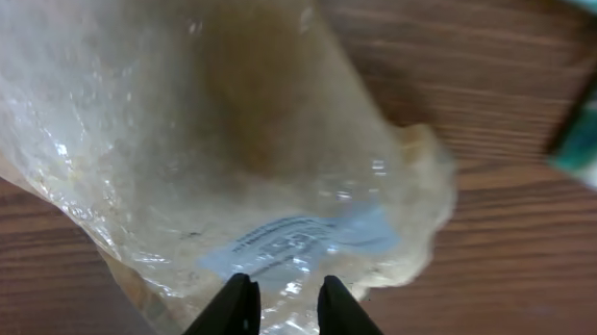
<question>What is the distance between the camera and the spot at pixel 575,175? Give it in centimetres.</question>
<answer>14.6 cm from the camera.</answer>
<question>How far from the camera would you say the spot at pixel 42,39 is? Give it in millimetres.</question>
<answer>The spot at pixel 42,39 sits about 107 mm away.</answer>
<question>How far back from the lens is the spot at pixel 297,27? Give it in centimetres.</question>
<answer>Somewhere near 12.2 cm.</answer>
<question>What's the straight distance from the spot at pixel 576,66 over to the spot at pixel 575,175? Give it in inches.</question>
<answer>That's roughly 1.8 in.</answer>
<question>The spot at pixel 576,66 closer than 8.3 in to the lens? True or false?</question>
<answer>True.</answer>
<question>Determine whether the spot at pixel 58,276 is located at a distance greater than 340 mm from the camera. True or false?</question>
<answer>False.</answer>
